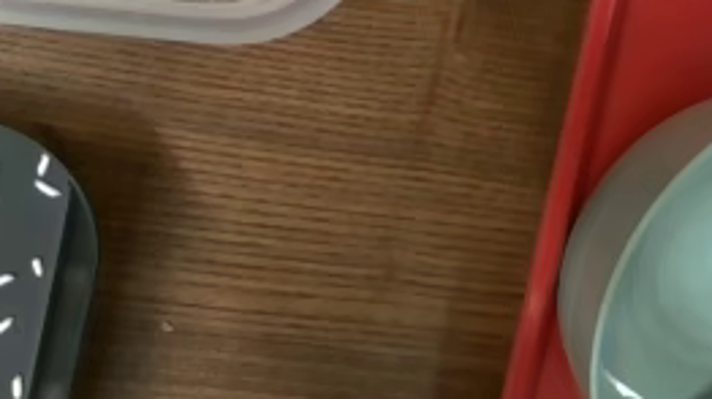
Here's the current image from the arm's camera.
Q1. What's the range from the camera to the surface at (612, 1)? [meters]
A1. 0.224 meters

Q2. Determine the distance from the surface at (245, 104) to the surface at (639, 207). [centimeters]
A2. 9.2 centimeters

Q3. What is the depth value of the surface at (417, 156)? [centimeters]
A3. 22.6 centimeters

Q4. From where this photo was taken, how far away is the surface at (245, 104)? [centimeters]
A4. 21.4 centimeters

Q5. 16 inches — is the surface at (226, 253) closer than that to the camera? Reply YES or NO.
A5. YES

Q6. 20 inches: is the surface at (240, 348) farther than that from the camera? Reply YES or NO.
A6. NO

